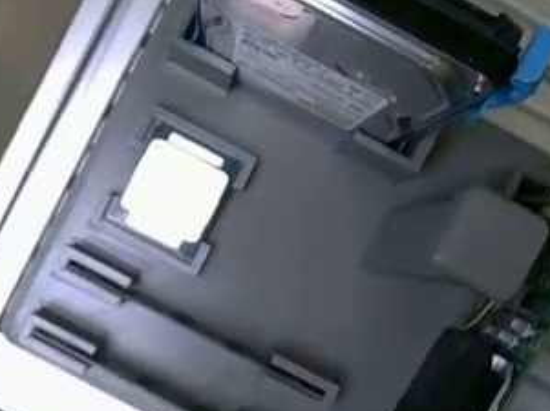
At what distance from the camera does the surface at (324, 318) appear?
[A] 3.0in [B] 1.4in [C] 6.5in [D] 14.0in
Answer: [D] 14.0in
hey which is further back, the surface at (492, 256) or the surface at (300, 200)
[A] the surface at (300, 200) [B] the surface at (492, 256)
Answer: [A] the surface at (300, 200)
the surface at (309, 243) vs the surface at (446, 391), which is further away
[A] the surface at (309, 243) [B] the surface at (446, 391)
Answer: [A] the surface at (309, 243)
Give the depth of the square silver processor at pixel (172, 187) relative to the camera.
[A] 39.2in [B] 67.1in [C] 13.3in [D] 22.9in
Answer: [C] 13.3in
From the square silver processor at pixel (172, 187), how far is the surface at (349, 125)?
[A] 3.4in [B] 9.7in [C] 5.7in [D] 2.0in
Answer: [A] 3.4in
Compute the depth of the surface at (349, 125) in camera coordinates.
[A] 12.9in [B] 9.1in
Answer: [A] 12.9in
what is distance of the surface at (289, 342) to the camera
[A] 13.9in [B] 23.2in
Answer: [A] 13.9in
